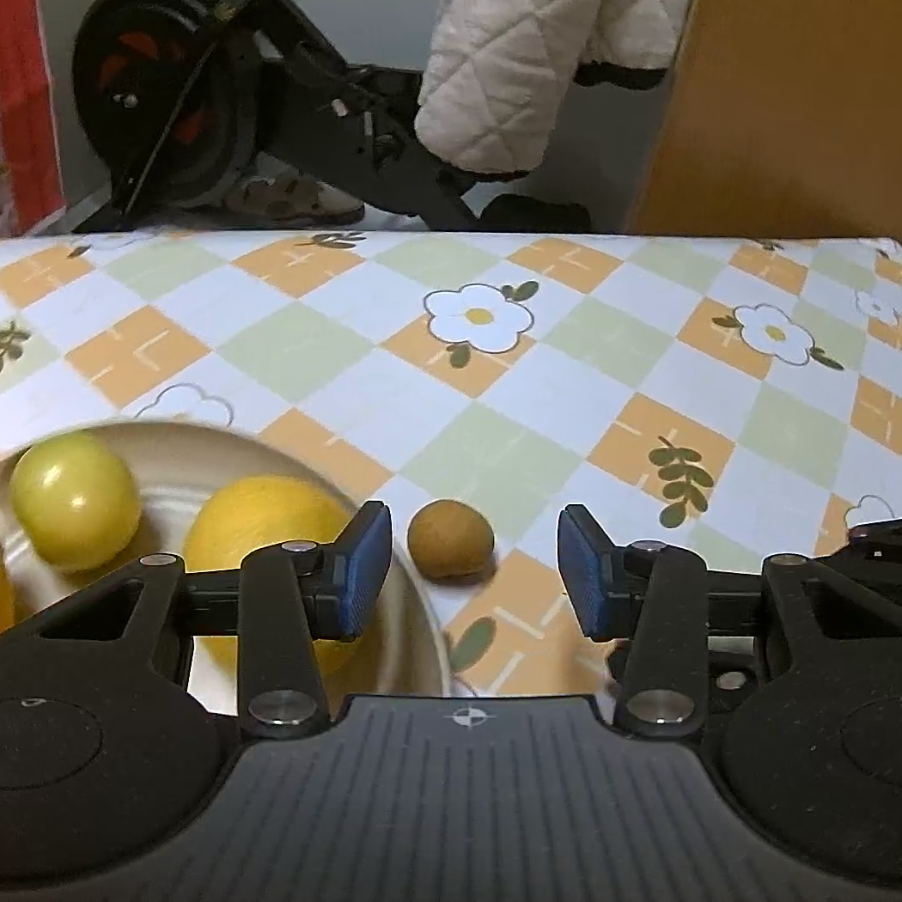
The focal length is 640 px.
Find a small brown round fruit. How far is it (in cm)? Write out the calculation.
Location: (450, 539)
Opposite edges: (408, 541), (492, 534)
Size in the image = √((492 - 408)² + (541 - 534)²) = 84 px
Real size ≈ 2.8 cm
Distance from the camera = focal length · real size / size in the image = 640 · 2.8 / 84 = 21.3 cm
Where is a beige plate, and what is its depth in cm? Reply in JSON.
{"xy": [178, 461], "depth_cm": 21.2}
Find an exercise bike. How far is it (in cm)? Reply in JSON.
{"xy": [197, 66], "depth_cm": 90.1}
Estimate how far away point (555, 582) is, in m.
0.221
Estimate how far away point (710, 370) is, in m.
0.319
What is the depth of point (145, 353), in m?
0.275
